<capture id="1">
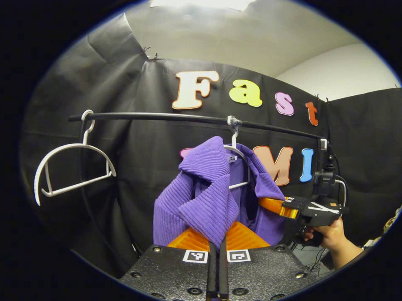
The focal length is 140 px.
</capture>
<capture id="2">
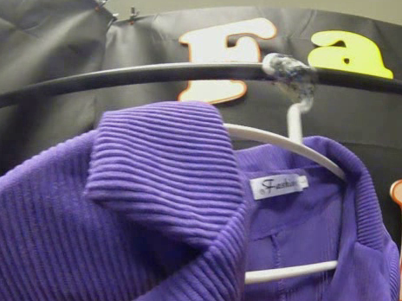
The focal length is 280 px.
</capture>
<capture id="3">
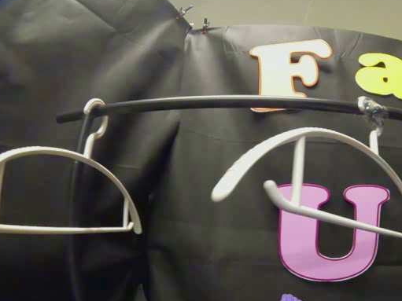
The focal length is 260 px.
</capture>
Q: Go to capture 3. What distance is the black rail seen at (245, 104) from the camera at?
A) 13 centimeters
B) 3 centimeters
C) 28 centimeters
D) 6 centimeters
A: C)
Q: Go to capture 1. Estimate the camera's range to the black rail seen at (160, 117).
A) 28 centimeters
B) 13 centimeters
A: A)
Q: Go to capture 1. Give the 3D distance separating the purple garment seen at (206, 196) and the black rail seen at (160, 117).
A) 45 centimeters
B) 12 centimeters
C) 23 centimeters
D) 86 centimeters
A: C)
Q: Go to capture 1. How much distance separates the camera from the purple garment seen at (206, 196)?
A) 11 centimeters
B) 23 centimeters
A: A)
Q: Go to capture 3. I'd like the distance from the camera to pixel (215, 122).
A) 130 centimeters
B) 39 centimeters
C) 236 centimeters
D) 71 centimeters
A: D)
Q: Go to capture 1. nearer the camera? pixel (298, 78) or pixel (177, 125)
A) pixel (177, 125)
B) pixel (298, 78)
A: A)
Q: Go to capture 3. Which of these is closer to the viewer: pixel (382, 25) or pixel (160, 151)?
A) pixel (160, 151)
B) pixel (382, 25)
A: A)
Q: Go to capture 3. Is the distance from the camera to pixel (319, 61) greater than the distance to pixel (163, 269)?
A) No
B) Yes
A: B)
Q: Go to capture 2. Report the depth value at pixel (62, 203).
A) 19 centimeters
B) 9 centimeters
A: B)
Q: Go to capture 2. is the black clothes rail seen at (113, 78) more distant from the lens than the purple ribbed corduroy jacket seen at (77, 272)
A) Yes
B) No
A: A)
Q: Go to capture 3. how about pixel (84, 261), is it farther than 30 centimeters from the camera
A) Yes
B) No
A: A)
